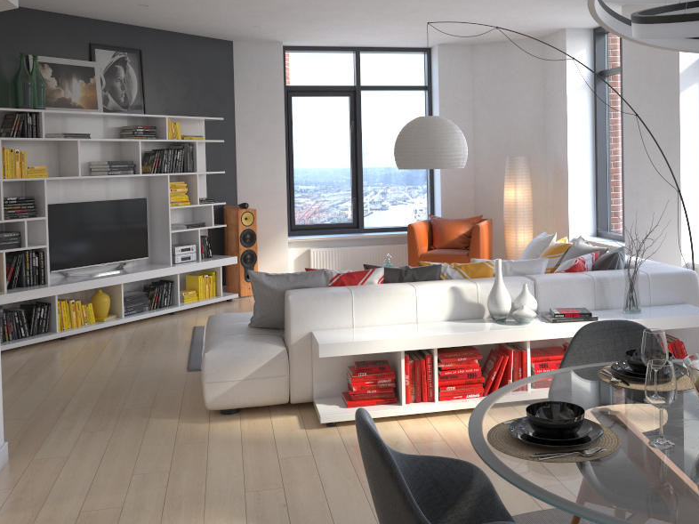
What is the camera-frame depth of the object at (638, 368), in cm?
275.0
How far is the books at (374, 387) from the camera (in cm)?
482.0
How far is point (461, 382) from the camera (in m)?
4.900
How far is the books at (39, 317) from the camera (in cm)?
700.4
